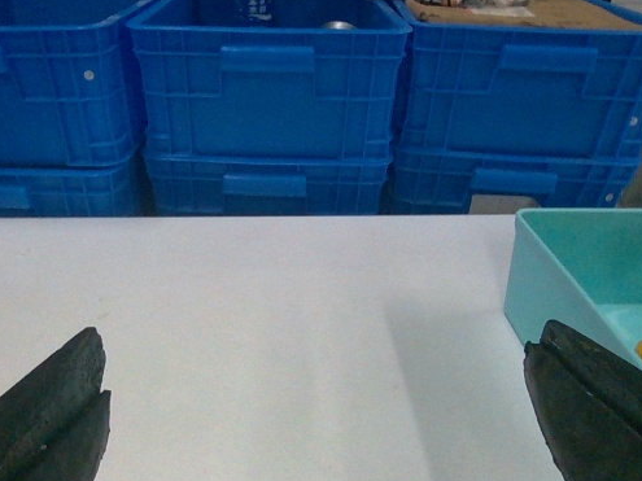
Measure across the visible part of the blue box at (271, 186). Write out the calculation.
Real size ≈ 28.7 cm
Edges: (152, 183), (381, 189)
Size in the image = √((381 - 152)² + (189 - 183)²) = 229 px
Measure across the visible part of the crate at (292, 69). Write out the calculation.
Real size ≈ 28.6 cm
Edges: (142, 69), (397, 69)
Size in the image = 397 - 142 = 255 px
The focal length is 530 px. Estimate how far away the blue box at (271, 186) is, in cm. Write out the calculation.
Depth = focal length · real size / size in the image = 530 · 28.7 / 229 = 66.4 cm
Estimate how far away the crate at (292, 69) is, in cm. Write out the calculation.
Depth = focal length · real size / size in the image = 530 · 28.6 / 255 = 59.4 cm
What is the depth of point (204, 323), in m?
0.464
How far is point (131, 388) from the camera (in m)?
0.401
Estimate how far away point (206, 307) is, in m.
0.482
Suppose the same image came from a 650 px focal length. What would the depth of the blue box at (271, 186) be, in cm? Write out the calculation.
Depth = focal length · real size / size in the image = 650 · 28.7 / 229 = 81.5 cm
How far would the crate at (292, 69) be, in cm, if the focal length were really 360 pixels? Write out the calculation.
Depth = focal length · real size / size in the image = 360 · 28.6 / 255 = 40.4 cm
